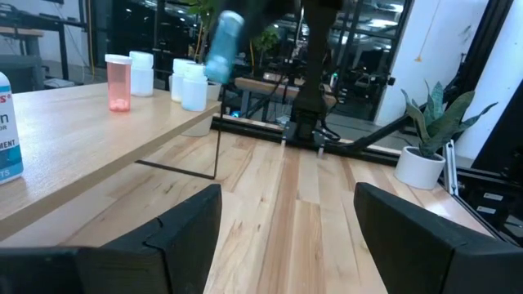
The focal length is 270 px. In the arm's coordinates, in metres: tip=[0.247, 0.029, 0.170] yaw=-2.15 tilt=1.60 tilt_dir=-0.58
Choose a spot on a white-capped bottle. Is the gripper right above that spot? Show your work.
White-capped bottle: pixel (11, 167)
Going straight down, the gripper lands: below the picture
Error right in the picture ≈ -0.150 m
Error up in the picture ≈ 0.041 m
Picture right, in the arm's axes = (cos(yaw), sin(yaw)) = (cos(-2.15), sin(-2.15)) = (-0.547, -0.837)
Picture up, in the arm's axes = (-sin(yaw), cos(yaw)) = (0.837, -0.547)
Move = error right · picture right + error up · picture up = -0.150 · (-0.547, -0.837) + 0.041 · (0.837, -0.547) = (0.116, 0.103) m
New position = tip + move = (0.247, 0.029) + (0.116, 0.103) = (0.363, 0.132) m
Distance to move = √(0.116² + 0.103²) = 0.155 m
Lined up (within 0.02 m)? 0.155 ≥ 0.02, so no
